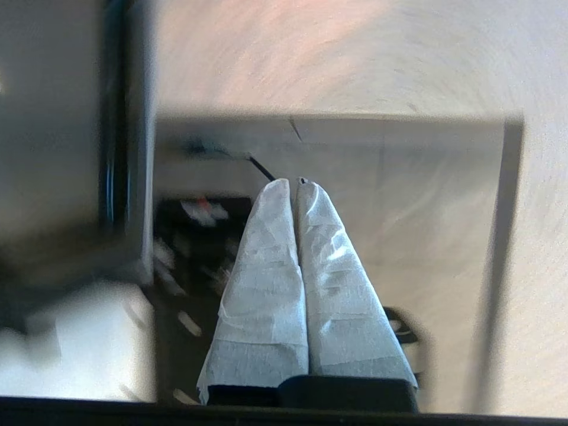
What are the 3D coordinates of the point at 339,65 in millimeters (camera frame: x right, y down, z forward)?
(52, -141, 368)

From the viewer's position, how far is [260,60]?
0.371m

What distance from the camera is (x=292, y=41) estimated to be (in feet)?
1.203

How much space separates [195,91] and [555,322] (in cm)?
42.6

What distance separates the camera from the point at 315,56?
36.8 cm

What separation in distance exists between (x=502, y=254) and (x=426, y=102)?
0.168m

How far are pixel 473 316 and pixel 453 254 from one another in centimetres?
6.9

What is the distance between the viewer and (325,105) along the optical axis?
375mm

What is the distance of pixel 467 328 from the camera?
1.356 ft

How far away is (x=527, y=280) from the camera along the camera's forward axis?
390 millimetres

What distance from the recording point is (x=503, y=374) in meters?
0.409

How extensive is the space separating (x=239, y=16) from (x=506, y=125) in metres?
0.274

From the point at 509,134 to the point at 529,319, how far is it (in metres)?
0.185

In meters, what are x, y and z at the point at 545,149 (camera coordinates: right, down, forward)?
(0.243, -0.059, 0.371)

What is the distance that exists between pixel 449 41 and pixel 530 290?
25.3 centimetres

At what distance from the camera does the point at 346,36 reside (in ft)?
1.194

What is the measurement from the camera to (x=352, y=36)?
0.364 m

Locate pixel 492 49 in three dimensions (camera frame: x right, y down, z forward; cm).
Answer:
(19.0, -14.9, 36.1)
